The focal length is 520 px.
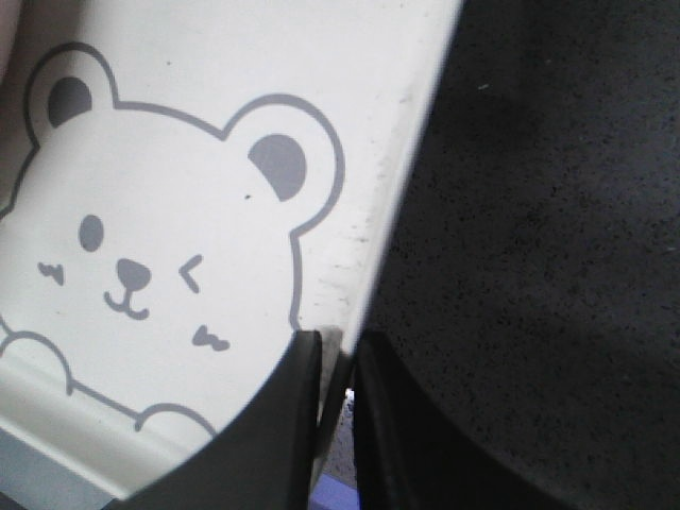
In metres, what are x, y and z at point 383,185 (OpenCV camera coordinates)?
(0.009, -0.012, 0.119)

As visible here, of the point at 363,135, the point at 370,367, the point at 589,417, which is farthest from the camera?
the point at 589,417

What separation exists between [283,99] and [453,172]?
0.495 feet

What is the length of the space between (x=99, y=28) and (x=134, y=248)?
2.34 inches

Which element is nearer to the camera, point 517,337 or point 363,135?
point 363,135

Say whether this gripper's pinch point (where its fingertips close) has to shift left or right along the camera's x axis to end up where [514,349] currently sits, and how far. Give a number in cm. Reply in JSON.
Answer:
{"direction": "right", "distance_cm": 7.7}

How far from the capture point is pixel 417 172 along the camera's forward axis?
0.27 m

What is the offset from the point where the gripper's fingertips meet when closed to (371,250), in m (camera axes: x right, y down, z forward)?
(0.006, -0.027, -0.001)

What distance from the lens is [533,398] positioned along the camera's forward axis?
0.23 m

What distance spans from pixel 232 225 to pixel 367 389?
0.06 metres

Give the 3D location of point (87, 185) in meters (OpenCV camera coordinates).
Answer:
(-0.070, -0.014, 0.143)

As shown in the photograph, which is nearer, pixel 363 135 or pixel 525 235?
pixel 363 135

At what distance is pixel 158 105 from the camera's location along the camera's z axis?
135 mm

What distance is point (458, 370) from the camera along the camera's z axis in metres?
0.24

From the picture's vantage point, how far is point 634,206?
0.23 meters

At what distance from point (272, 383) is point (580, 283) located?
0.602ft

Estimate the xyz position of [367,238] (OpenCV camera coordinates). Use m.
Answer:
(0.006, 0.001, 0.120)

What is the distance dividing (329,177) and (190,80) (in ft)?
0.15

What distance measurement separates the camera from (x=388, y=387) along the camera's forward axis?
8.9cm

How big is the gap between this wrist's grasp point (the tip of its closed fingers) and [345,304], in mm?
14

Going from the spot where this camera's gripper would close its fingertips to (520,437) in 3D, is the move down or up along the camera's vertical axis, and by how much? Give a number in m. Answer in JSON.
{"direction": "down", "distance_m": 0.059}

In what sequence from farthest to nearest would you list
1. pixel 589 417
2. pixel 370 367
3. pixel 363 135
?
pixel 589 417
pixel 363 135
pixel 370 367

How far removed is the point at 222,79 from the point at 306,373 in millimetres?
77

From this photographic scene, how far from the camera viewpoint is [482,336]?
24.1 centimetres

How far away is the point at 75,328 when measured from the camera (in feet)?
0.48

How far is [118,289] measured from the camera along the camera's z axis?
14.0 centimetres

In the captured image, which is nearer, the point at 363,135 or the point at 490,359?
the point at 363,135
